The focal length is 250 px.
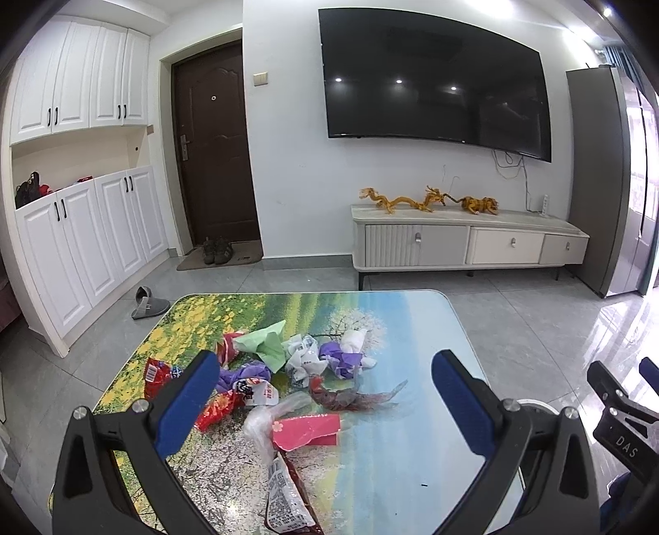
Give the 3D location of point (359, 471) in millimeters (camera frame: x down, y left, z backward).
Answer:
(196, -34, -199)

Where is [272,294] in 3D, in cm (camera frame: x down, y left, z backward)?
(3.6, 11.2, -51.6)

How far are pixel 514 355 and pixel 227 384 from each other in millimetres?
1092

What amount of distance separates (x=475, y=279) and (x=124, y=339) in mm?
2128

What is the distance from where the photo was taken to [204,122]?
5.842 ft

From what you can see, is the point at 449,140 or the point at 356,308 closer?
the point at 356,308

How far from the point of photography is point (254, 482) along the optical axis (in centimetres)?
18.8

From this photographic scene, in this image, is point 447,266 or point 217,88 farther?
point 217,88

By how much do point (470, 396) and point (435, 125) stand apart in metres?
1.501

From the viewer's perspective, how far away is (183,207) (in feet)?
6.914

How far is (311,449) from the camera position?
227 mm

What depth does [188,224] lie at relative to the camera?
7.253ft

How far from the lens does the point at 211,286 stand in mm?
1555

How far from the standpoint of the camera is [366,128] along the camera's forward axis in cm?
117.9

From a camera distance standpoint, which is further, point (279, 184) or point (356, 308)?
point (279, 184)

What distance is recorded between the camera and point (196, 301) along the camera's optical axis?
0.513 meters

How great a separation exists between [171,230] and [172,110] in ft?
3.945
